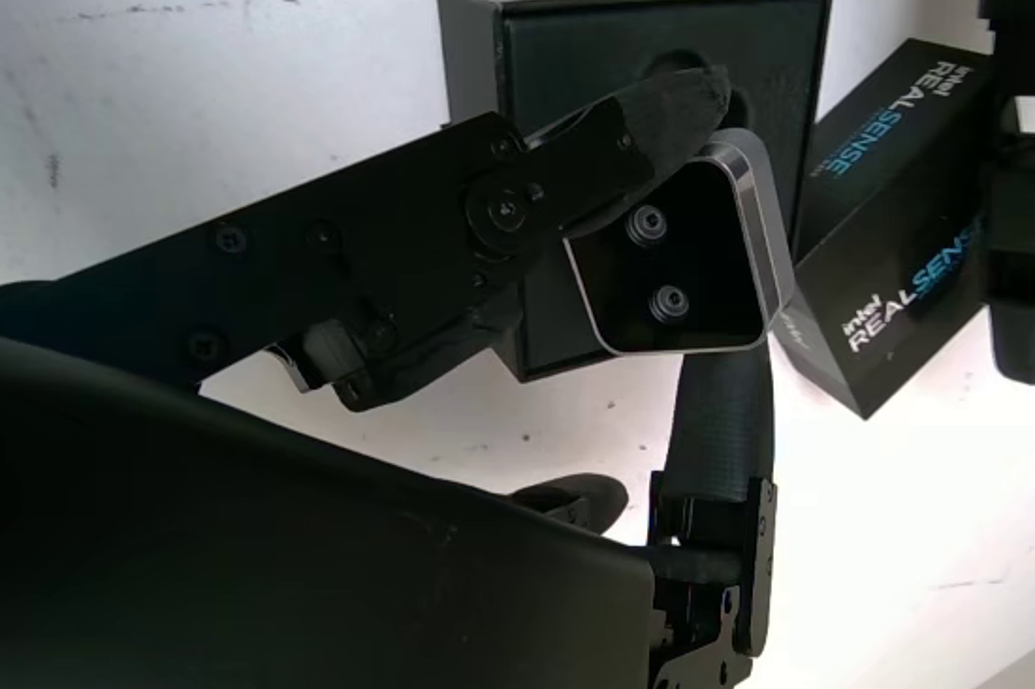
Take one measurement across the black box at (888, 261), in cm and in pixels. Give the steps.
True size: about 12.1 cm
Edges: (858, 412), (931, 46)
Size in the image = sqrt((931 - 858)^2 + (412 - 46)^2) = 373 px
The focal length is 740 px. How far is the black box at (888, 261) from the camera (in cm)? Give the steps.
Distance from the camera = focal length * true size / size in the image = 740 * 12.1 / 373 = 24.0 cm
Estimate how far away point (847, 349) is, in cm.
24.4
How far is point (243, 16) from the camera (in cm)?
15.4
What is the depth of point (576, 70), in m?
0.152
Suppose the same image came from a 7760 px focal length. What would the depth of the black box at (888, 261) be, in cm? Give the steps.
Distance from the camera = focal length * true size / size in the image = 7760 * 12.1 / 373 = 251.7 cm
